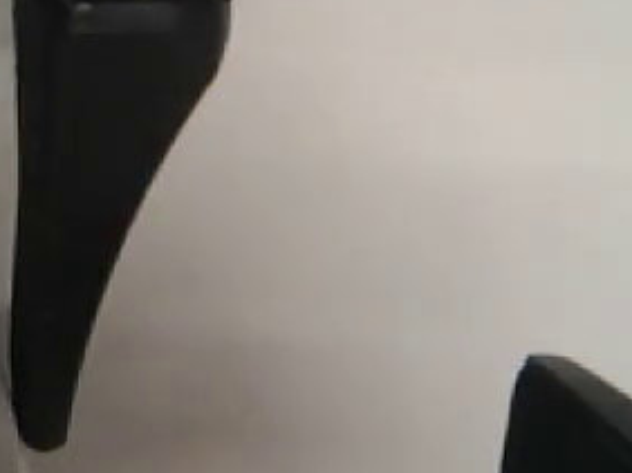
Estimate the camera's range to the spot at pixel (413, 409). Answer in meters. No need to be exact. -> That's 0.20 meters.
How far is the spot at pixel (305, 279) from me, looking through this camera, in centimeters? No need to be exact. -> 21 centimeters.
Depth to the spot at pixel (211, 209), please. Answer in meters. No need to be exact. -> Depth: 0.21 meters.
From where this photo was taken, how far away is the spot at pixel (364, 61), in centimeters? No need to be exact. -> Roughly 23 centimeters.
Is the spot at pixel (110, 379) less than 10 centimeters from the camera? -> No
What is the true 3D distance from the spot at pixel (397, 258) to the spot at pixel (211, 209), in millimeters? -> About 36 millimeters, straight-line.
